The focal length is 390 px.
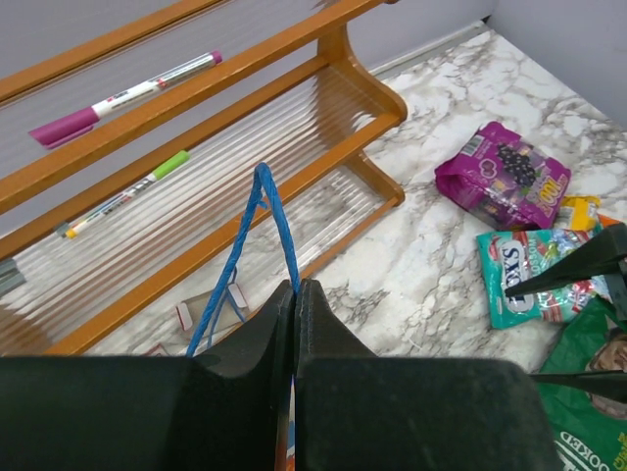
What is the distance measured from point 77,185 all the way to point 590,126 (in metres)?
0.807

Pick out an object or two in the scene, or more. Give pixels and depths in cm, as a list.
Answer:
- green pen (127,191): 38.7 cm
- magenta marker (118,97): 26.3 cm

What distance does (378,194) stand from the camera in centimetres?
59.1

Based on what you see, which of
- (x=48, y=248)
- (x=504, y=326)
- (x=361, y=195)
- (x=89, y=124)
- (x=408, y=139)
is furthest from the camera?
(x=408, y=139)

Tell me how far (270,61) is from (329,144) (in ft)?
0.529

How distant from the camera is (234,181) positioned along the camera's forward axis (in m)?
0.424

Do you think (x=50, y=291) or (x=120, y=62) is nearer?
(x=120, y=62)

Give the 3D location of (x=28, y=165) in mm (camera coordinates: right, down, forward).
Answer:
(-185, -48, 244)

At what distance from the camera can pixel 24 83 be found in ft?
0.890

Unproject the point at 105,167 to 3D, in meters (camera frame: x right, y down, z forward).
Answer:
(-0.221, -0.076, 0.398)

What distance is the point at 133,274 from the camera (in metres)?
0.362

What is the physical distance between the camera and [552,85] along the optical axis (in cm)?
72.6

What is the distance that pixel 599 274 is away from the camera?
290 millimetres

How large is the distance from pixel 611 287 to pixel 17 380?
0.367m

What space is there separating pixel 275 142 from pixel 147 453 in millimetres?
440

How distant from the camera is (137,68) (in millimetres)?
301

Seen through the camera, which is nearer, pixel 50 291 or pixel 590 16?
pixel 50 291

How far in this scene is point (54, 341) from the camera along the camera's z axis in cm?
33.5
